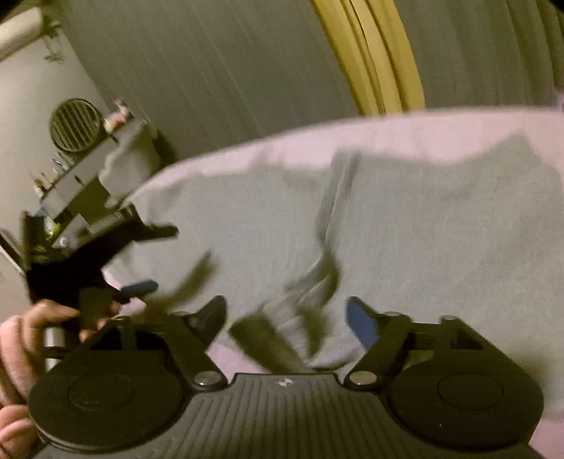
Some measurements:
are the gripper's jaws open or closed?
open
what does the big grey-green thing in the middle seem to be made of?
soft fabric
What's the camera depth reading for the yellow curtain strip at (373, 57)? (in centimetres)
Approximately 79.4 centimetres.
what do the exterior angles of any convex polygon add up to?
they always add up to 360 degrees, taking one at each corner.
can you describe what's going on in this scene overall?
a black two-fingered gripper is reaching over a bed or similar soft surface with a rumpled grey-green cloth on it. a hand on the left is holding some kind of black device. behind it there's a greyish wall or curtain with a yellow strip, and some blurry clutter off to the left.
